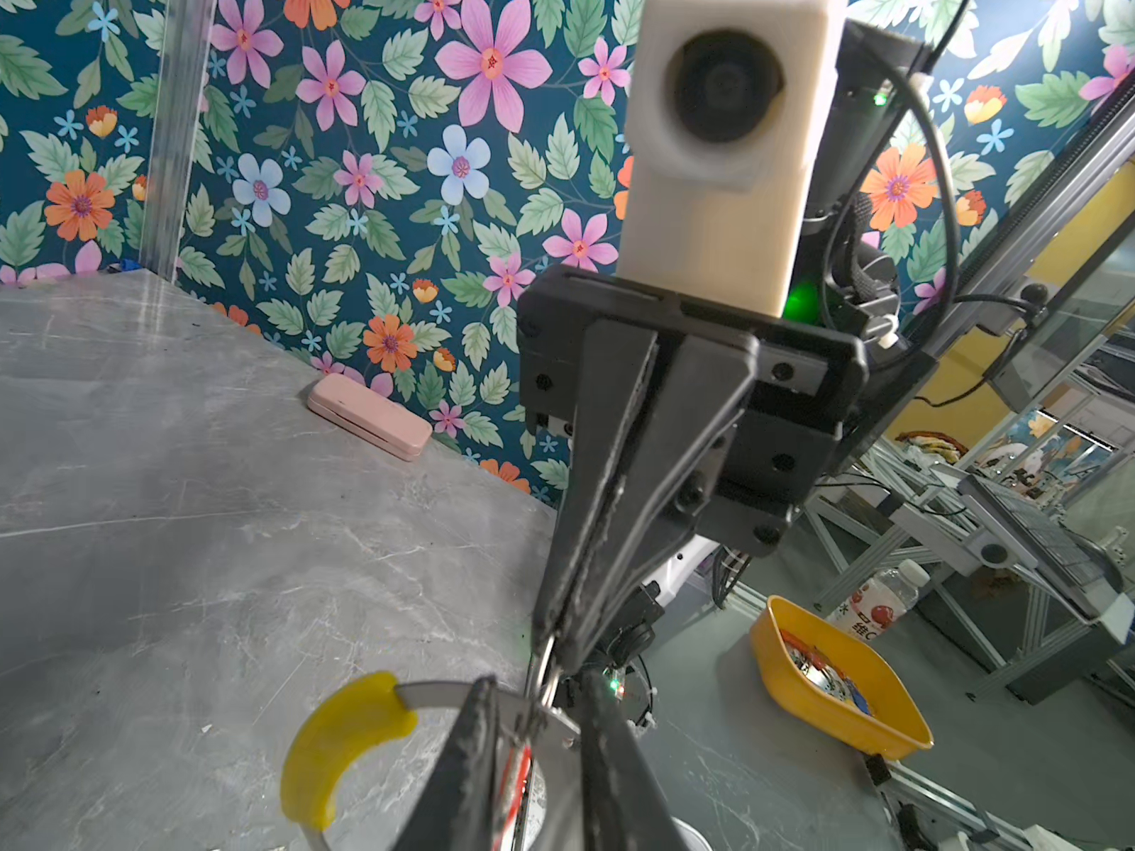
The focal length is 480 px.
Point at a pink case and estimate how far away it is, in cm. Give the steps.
Pixel: (369, 417)
Edges: (313, 385), (425, 445)
Apparent span = √((425 - 313)² + (445 - 385)²) = 127 px
Real span ≈ 16.6 cm
Distance = focal length · real span / apparent span = 480 · 16.6 / 127 = 62.7 cm
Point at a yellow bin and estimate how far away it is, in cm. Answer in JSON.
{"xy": [840, 708], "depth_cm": 62.6}
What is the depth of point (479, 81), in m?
0.60
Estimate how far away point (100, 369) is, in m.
0.53
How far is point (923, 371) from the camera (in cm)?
39.5
